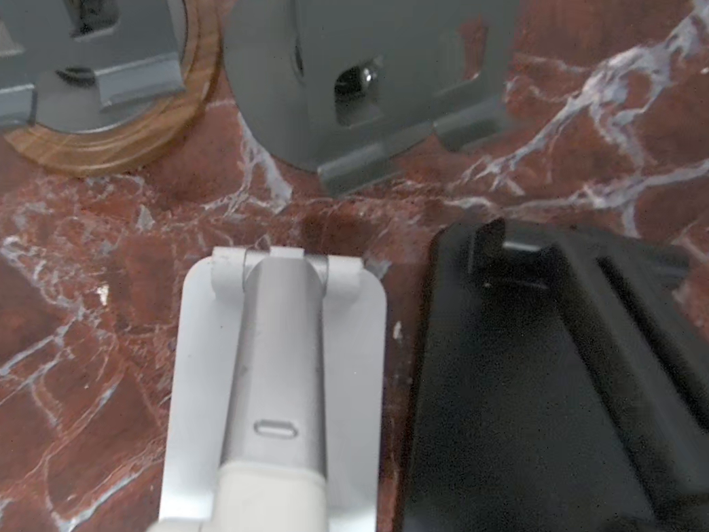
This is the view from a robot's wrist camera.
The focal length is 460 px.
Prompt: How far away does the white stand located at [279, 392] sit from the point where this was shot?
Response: 9.9 cm

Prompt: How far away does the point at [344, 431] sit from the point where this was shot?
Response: 14.6 cm

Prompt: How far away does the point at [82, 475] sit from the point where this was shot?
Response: 13.2 cm

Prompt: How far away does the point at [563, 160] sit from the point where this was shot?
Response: 18.6 cm

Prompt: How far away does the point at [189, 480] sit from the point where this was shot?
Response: 13.3 cm

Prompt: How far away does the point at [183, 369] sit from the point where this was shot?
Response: 14.0 cm

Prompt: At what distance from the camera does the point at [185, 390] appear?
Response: 13.8 cm

